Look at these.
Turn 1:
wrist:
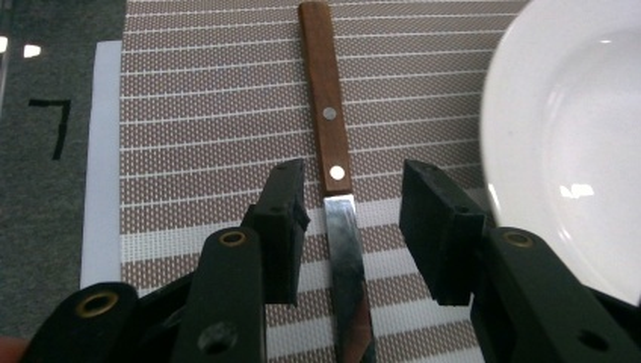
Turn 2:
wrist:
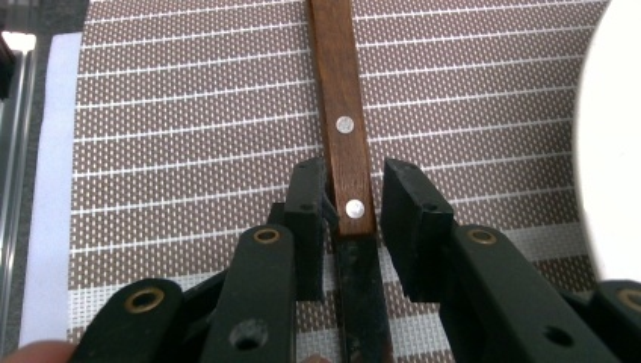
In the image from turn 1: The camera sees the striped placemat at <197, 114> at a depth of 0.153 m.
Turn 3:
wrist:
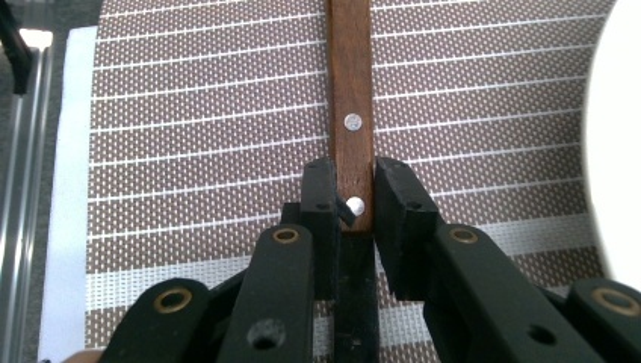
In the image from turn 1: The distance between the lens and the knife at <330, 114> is 0.147 m.
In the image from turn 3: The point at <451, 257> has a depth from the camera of 0.065 m.
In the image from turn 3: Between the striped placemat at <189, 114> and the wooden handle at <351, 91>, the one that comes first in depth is the wooden handle.
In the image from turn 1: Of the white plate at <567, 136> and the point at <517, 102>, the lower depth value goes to the point at <517, 102>.
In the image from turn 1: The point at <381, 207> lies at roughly 0.150 m from the camera.
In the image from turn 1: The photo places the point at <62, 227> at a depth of 0.756 m.
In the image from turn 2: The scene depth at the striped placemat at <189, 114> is 0.119 m.
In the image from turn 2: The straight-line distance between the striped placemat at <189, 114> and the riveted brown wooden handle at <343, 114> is 0.058 m.
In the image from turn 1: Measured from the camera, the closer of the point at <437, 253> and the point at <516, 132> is the point at <437, 253>.
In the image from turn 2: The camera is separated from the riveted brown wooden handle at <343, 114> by 0.099 m.
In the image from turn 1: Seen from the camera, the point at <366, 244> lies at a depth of 0.145 m.
